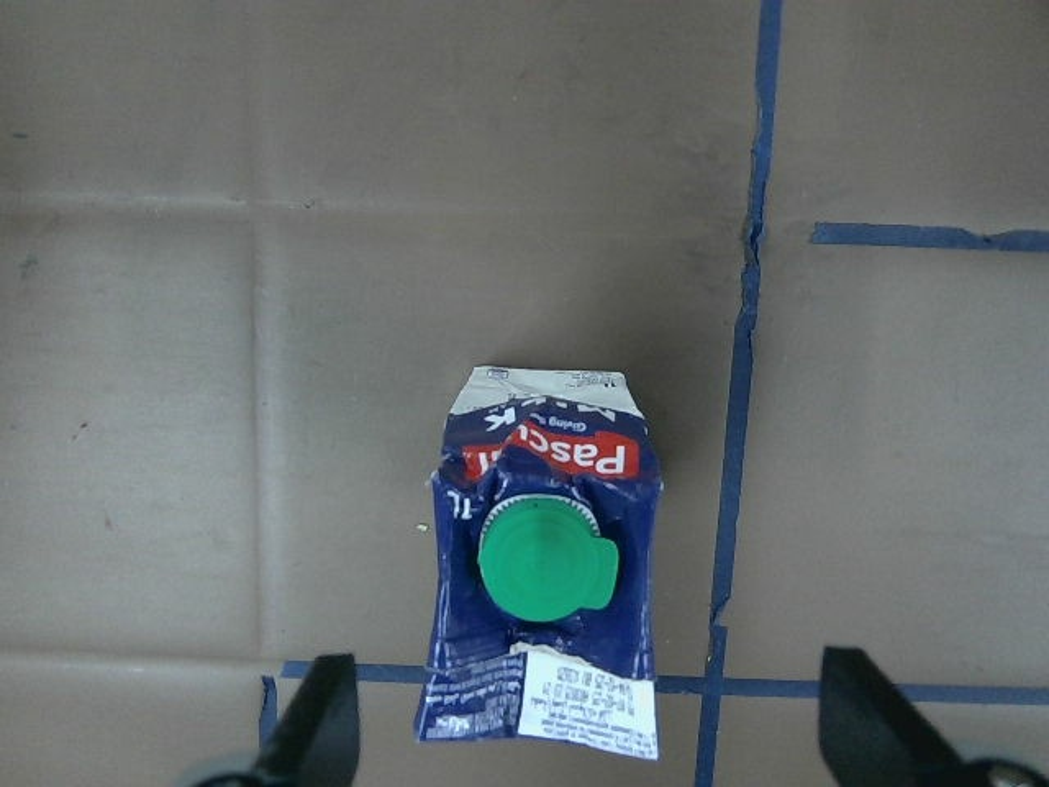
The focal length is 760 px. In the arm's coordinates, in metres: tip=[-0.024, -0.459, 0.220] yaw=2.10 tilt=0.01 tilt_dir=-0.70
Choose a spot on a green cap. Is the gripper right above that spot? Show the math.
Green cap: at (548, 564)
Spot straight below the gripper: (576, 608)
Gap right in the image ≈ -0.007 m
Gap up in the image ≈ 0.011 m
Image right, in the arm's axes = (cos(yaw), sin(yaw)) = (cos(2.10), sin(2.10)) = (-0.505, 0.863)
Image up, in the arm's axes = (-sin(yaw), cos(yaw)) = (-0.863, -0.505)
Move = gap right · image right + gap up · image up = -0.007 · (-0.505, 0.863) + 0.011 · (-0.863, -0.505) = (-0.006, -0.012) m
New position = tip + move = (-0.024, -0.459) + (-0.006, -0.012) = (-0.030, -0.471) m
Distance to move = √((-0.006)² + (-0.012)²) = 0.013 m
Lined up (within 0.02 m)? 0.013 < 0.02, so yes
